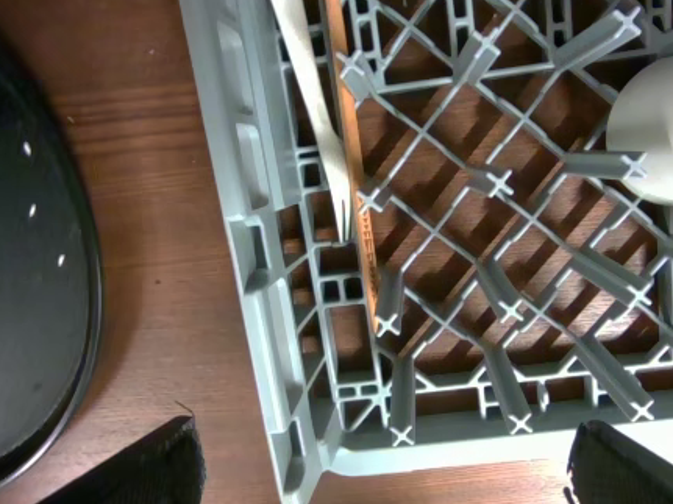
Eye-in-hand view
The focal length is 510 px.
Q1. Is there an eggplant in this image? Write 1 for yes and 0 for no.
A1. 0

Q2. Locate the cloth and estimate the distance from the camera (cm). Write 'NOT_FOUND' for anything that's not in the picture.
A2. NOT_FOUND

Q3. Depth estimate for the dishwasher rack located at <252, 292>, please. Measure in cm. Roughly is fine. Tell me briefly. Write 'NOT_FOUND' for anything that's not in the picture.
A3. The z-distance from the camera to the dishwasher rack located at <252, 292> is 21 cm.

